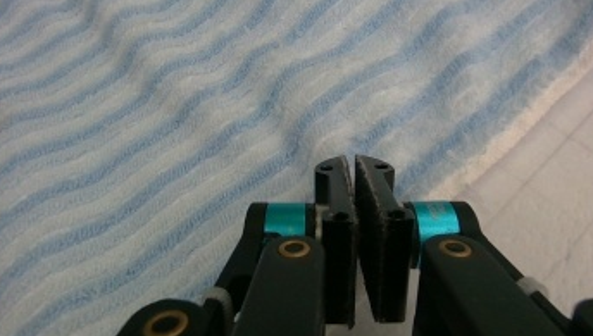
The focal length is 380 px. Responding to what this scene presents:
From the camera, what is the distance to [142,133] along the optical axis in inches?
5.37

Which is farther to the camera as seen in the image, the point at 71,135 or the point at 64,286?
the point at 71,135

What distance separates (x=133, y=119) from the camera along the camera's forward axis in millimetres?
140

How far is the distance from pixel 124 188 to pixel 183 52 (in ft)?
0.199

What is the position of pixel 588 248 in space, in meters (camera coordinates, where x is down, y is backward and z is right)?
(0.022, -0.097, 0.079)

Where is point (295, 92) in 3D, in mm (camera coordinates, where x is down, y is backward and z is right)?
(-27, -136, 0)

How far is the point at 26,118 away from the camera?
0.487 ft

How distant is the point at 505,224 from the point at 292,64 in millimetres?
91

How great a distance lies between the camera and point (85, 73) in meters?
0.157

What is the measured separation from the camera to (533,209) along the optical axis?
0.344ft

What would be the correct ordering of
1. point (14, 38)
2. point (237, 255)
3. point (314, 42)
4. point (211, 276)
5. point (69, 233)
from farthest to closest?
point (14, 38), point (314, 42), point (69, 233), point (211, 276), point (237, 255)

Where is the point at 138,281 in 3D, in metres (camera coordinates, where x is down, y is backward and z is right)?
(0.033, -0.110, -0.046)

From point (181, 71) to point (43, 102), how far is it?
2.21 inches

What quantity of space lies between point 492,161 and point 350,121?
4.6cm

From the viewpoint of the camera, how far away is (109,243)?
4.62 inches

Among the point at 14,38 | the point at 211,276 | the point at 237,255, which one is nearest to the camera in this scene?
the point at 237,255

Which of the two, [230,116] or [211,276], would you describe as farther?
[230,116]

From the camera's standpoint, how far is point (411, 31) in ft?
0.470

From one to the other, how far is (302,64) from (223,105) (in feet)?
0.110

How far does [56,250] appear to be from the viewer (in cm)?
11.8

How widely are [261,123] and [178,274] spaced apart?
0.056 meters

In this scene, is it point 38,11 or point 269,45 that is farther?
point 38,11

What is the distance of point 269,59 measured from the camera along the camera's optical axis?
0.478 feet
